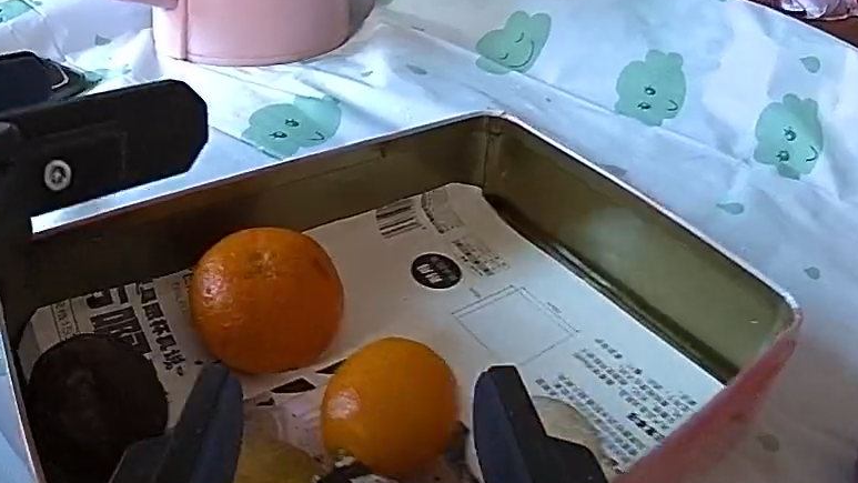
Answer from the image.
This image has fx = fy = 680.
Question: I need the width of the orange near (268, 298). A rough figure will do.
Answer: about 2 inches

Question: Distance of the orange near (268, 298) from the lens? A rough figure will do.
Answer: about 8 inches

